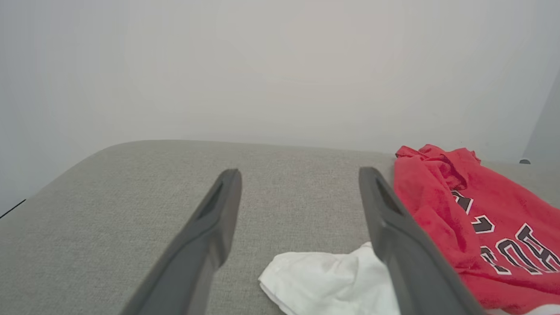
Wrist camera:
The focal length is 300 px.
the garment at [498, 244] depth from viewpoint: 25.8 cm
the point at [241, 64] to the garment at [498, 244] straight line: 51.6 cm
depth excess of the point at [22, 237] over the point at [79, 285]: 5.4 cm
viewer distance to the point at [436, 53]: 57.0 cm
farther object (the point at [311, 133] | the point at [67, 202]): the point at [311, 133]
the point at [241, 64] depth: 59.9 cm
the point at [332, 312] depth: 22.2 cm
